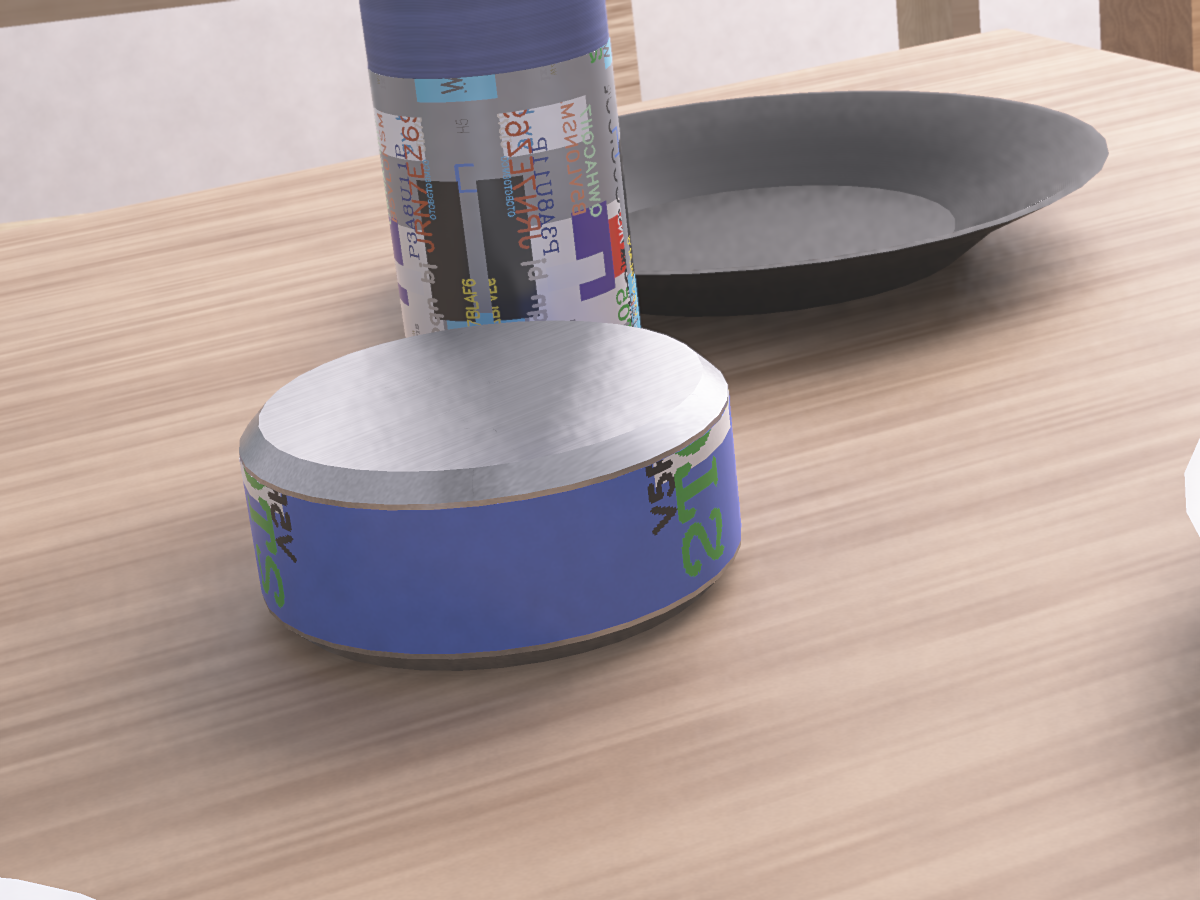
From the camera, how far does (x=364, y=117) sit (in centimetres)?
307.4

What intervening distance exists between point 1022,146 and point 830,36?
248.9cm

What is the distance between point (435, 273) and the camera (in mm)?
484

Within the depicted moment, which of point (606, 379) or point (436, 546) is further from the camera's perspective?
point (606, 379)

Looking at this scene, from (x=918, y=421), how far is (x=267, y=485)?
0.475 ft

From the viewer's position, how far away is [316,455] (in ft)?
1.33

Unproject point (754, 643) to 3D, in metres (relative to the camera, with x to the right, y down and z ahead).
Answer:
(0.025, 0.031, 0.402)

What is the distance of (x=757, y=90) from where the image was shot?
2.606ft

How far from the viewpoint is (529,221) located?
47.7 cm

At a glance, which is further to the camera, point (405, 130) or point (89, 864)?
point (405, 130)

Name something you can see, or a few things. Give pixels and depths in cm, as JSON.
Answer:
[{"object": "plate", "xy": [832, 192], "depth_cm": 64.9}]

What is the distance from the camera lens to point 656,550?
1.324ft

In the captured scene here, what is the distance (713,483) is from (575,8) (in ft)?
0.35

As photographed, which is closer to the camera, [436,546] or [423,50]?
[436,546]

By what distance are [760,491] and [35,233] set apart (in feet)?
1.07

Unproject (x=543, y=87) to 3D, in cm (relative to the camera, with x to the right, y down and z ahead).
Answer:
(-1.1, -6.9, 47.0)

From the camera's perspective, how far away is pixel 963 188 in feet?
2.06

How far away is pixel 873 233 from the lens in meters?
0.61
